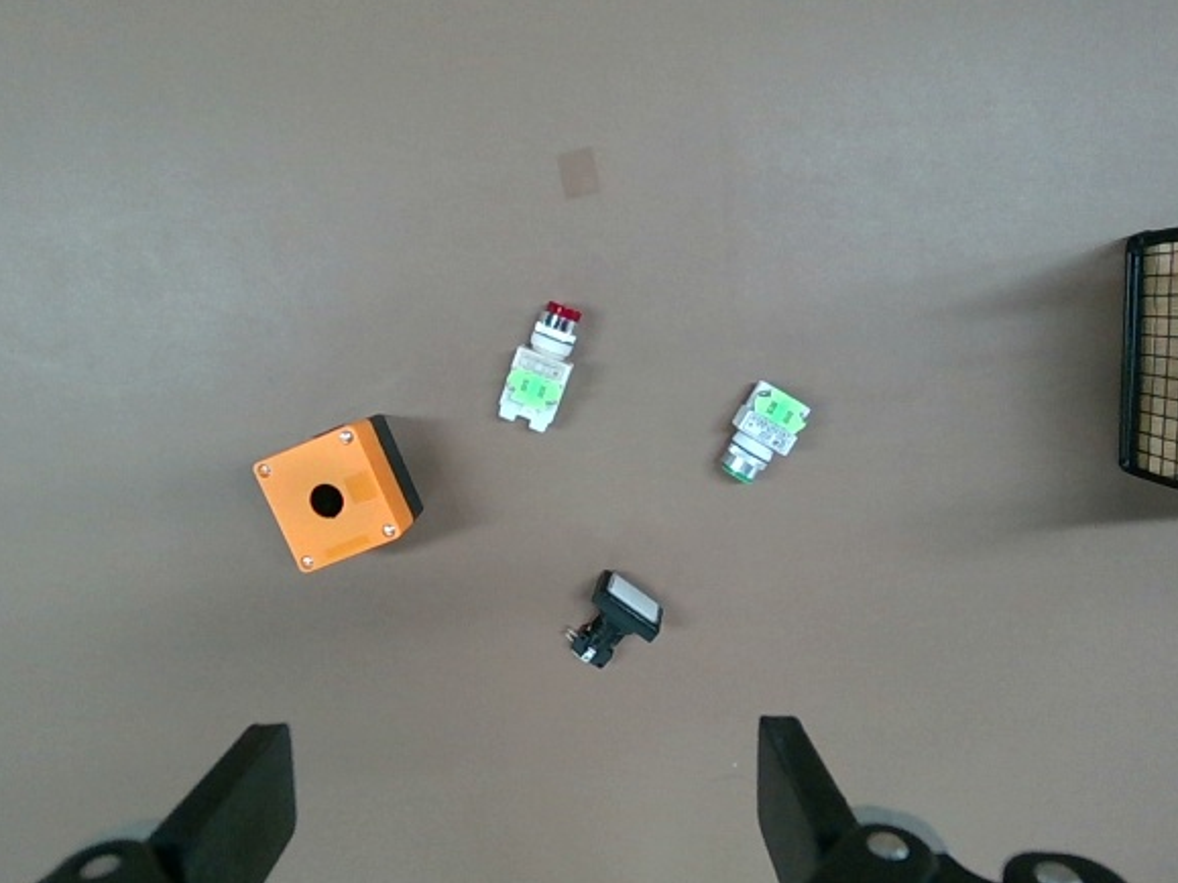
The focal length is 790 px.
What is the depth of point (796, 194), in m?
0.509
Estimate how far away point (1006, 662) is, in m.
0.555
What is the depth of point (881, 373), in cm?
52.5
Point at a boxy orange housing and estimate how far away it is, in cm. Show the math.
Location: (340, 491)
Endpoints: (277, 521), (406, 466)
Apparent span = sqrt((406 - 277)^2 + (521 - 466)^2) = 140 px
Real span: about 8.9 cm
Depth = focal length * real span / apparent span = 790 * 8.9 / 140 = 50.2 cm
